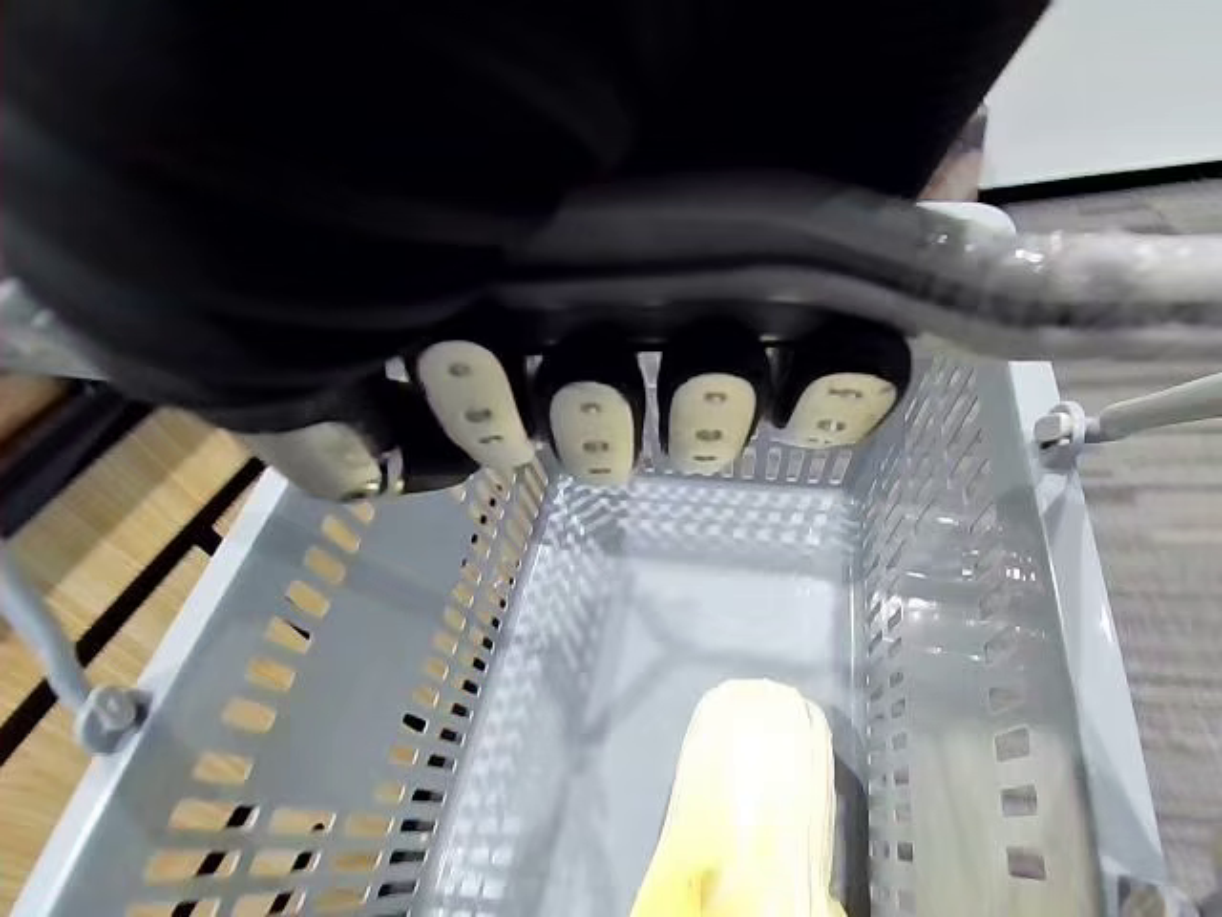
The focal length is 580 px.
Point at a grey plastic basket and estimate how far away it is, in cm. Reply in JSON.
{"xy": [422, 698], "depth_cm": 28.7}
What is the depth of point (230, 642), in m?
0.178
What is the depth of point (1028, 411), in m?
0.177
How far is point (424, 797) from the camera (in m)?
0.287
